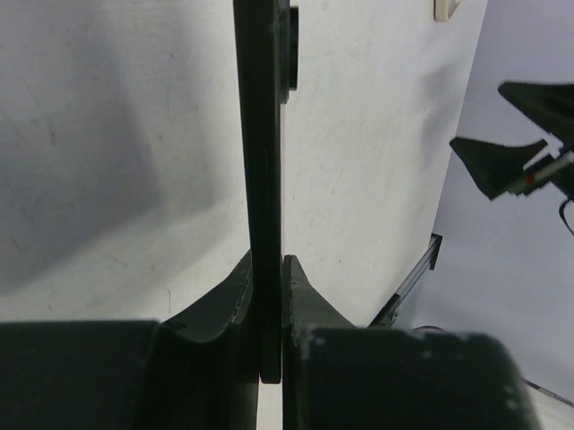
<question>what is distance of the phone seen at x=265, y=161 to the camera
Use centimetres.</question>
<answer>approx. 7.9 centimetres</answer>
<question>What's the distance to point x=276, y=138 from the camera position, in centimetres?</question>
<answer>approx. 7.6 centimetres</answer>
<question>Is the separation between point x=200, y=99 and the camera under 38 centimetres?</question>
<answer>yes</answer>
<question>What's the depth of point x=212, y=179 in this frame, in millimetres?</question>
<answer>approx. 192 millimetres</answer>
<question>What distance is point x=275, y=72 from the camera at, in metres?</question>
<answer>approx. 0.068 metres</answer>
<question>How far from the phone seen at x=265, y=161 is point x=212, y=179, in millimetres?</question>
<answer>approx. 119 millimetres</answer>
